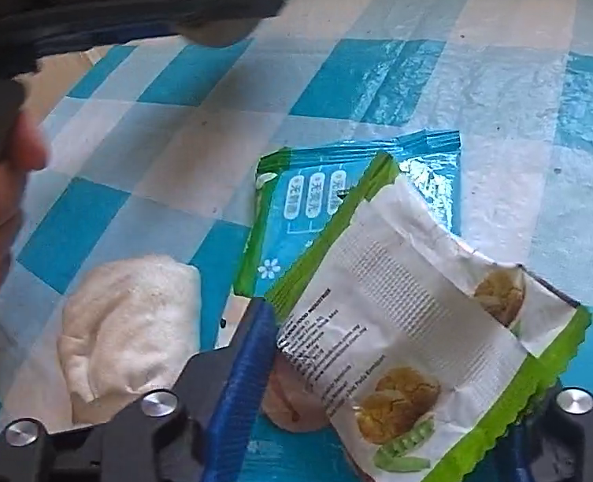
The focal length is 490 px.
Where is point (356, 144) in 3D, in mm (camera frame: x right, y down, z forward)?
(21, -34, 167)

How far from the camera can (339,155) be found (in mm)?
165

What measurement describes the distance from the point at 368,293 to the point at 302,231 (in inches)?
1.92

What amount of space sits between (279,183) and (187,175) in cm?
6.1

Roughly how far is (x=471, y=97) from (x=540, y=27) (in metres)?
0.058

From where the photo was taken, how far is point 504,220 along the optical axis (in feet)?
0.459

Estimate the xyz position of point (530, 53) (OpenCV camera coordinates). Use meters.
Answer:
(0.097, -0.078, 0.177)

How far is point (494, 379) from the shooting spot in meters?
0.082

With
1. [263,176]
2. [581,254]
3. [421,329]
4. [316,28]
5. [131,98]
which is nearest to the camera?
[421,329]

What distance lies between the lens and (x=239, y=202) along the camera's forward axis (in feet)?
0.612

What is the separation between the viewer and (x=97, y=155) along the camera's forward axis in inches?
9.81

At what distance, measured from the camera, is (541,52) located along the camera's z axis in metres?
0.175

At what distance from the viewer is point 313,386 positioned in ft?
0.354

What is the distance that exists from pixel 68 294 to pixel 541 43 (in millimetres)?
232

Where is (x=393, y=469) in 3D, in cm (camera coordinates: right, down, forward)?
(1.8, 4.6, 8.8)

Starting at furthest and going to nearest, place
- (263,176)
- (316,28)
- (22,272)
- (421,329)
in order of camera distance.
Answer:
(316,28) > (22,272) > (263,176) > (421,329)

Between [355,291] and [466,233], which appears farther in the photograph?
[466,233]

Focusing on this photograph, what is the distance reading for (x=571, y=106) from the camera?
0.153 metres

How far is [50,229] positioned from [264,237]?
0.137 m

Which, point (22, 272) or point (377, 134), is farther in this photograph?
point (22, 272)

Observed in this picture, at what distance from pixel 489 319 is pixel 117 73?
29.8cm

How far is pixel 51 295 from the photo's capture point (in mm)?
198
